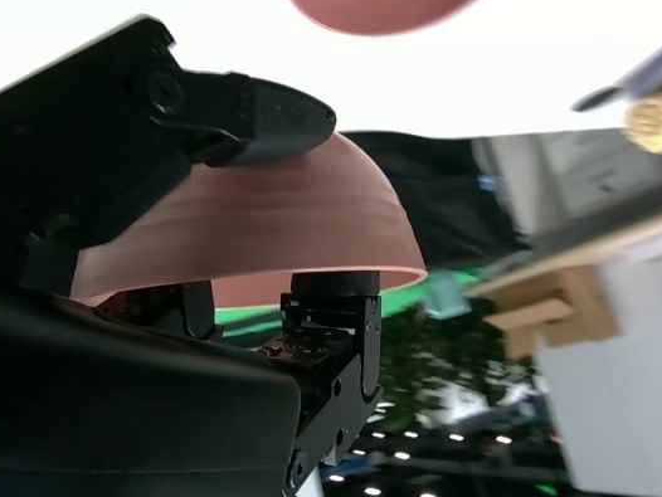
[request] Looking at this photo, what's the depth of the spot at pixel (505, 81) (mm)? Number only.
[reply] 564
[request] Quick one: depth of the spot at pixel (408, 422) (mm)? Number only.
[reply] 3670
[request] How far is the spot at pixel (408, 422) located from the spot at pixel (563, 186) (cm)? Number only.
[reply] 238.5
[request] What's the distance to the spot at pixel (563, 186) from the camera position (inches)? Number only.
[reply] 72.8
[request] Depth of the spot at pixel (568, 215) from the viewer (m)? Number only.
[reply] 1.858
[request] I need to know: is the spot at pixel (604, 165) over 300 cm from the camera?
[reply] no
